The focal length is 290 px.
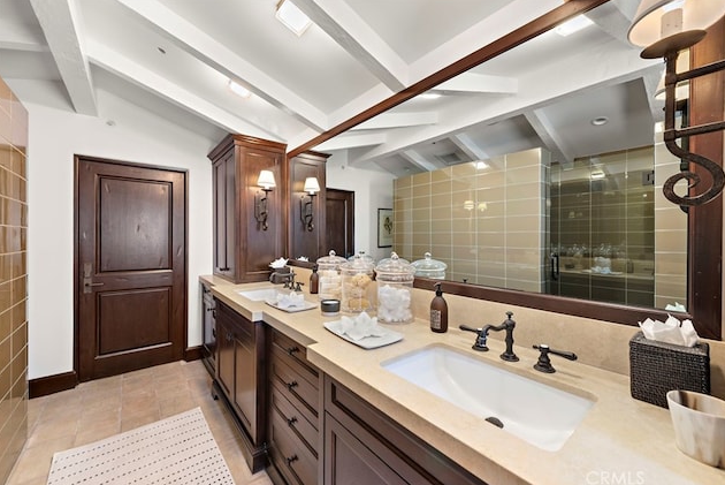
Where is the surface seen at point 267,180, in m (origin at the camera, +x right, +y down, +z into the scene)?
(-0.89, -0.58, 2.72)

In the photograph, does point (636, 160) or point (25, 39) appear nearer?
point (636, 160)

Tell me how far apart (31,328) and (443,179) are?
356cm

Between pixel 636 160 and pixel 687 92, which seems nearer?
pixel 687 92

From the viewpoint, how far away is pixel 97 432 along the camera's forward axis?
2036 mm

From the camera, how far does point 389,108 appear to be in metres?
1.92

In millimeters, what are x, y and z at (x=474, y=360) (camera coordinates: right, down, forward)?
(407, 425, 1065)

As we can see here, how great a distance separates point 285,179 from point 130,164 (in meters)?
1.52

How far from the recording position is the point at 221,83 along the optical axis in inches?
96.4

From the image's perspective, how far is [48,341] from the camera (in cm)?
253

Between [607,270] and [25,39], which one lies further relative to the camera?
[25,39]

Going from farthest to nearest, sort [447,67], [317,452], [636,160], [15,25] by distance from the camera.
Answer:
1. [15,25]
2. [447,67]
3. [317,452]
4. [636,160]

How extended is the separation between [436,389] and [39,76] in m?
3.79

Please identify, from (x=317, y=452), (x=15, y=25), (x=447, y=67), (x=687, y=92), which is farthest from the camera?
(x=15, y=25)

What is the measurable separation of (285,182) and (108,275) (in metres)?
1.92

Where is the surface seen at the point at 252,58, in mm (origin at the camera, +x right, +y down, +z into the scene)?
(-761, -1275, 2019)

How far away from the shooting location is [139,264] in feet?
9.75

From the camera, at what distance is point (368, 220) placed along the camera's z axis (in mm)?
2262

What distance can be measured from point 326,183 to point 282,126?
2.80 ft

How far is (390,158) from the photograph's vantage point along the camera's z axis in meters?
2.09

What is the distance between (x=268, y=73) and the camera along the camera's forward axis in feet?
7.06

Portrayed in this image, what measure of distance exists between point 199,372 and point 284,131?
257cm

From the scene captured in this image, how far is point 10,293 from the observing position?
5.55 feet
